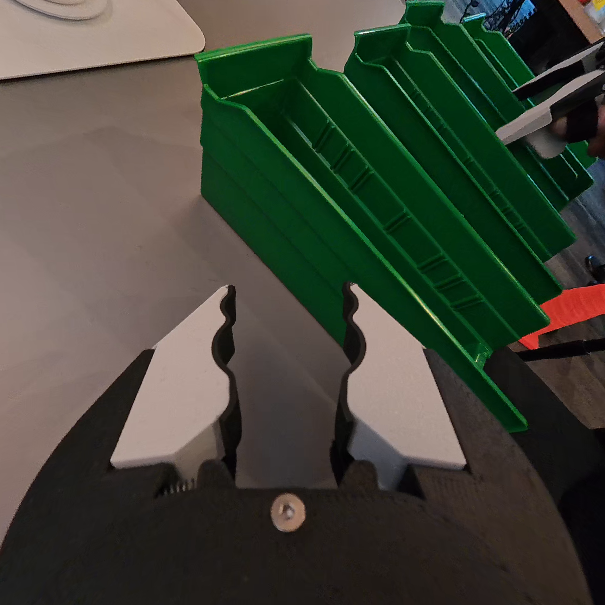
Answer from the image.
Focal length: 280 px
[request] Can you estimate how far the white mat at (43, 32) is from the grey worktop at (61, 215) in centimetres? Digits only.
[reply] 16.3
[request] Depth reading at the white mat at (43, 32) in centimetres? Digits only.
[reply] 22.5
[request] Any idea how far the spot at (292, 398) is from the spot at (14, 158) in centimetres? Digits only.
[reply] 25.5
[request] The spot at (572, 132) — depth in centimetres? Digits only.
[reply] 31.0
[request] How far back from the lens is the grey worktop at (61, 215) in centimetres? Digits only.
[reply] 18.8
